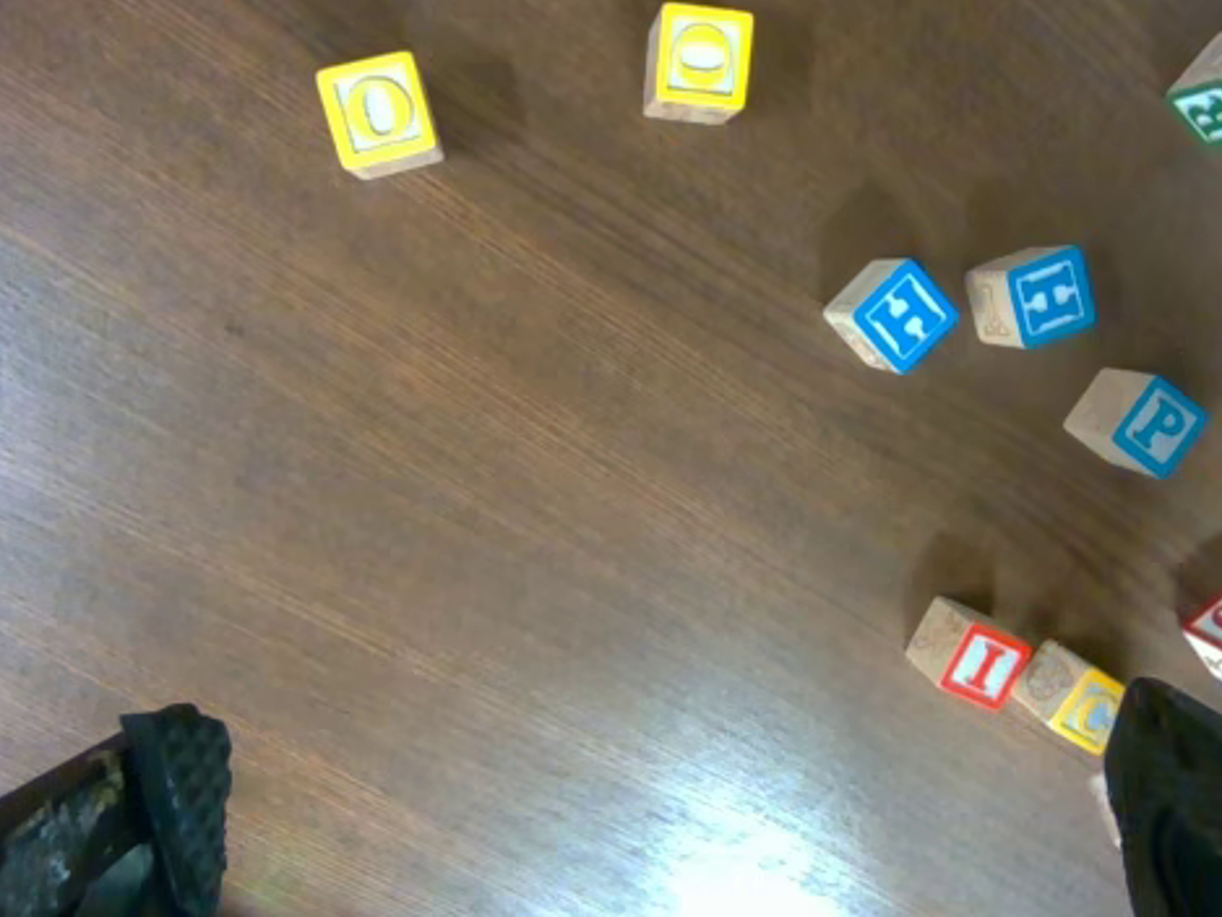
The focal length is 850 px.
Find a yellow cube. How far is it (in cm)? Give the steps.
Location: (371, 92)
Opposite edges: (333, 129), (425, 102)
Apparent size = sqrt((425 - 333)^2 + (129 - 102)^2) = 96 px
True size: about 3.0 cm
Depth = focal length * true size / apparent size = 850 * 3.0 / 96 = 26.6 cm
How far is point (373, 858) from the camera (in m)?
0.34
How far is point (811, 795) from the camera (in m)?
0.37
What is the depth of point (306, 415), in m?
0.31
